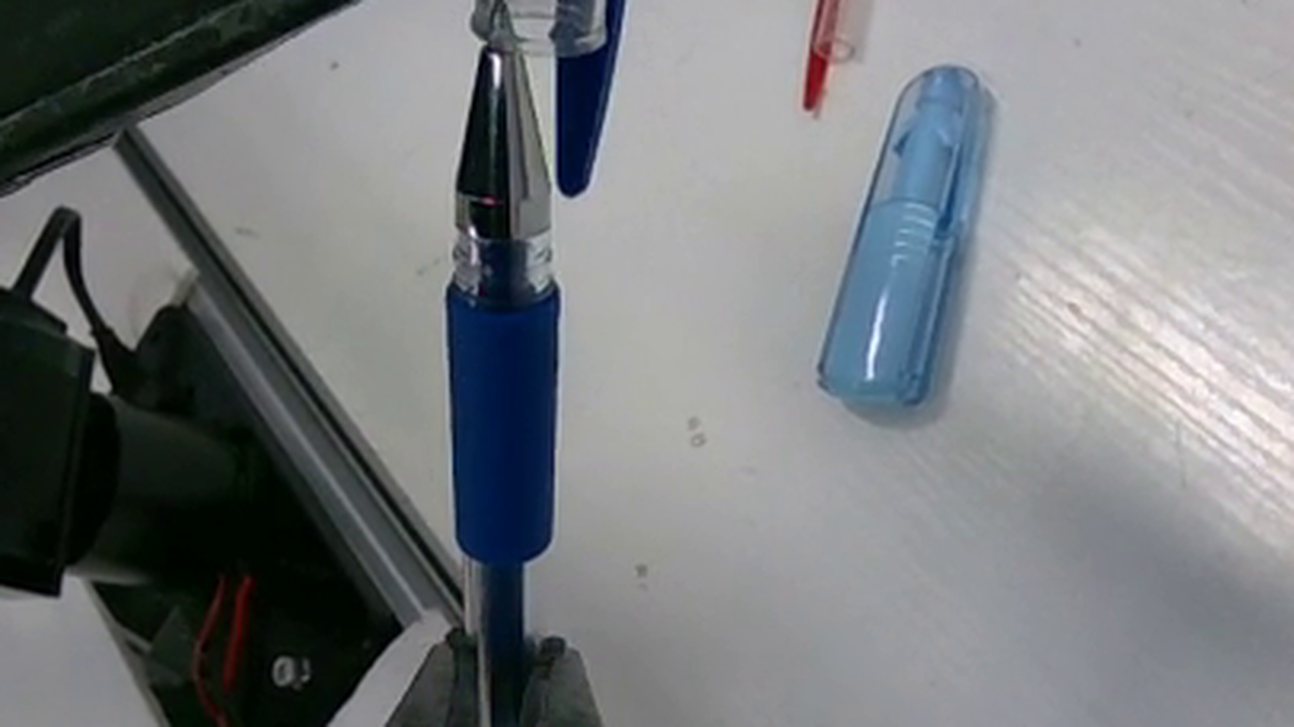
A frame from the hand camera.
**Question:** The blue pen near (881, 358) — depth (cm)?
**Answer:** About 29.2cm.

**Question:** What's the minimum gripper opening that fits around the blue pen near (881, 358) (cm)?
**Answer:** Close to 2.5cm.

**Question:** How far does the blue pen near (881, 358) extend at its longest (cm)?
**Answer:** 8.6cm.

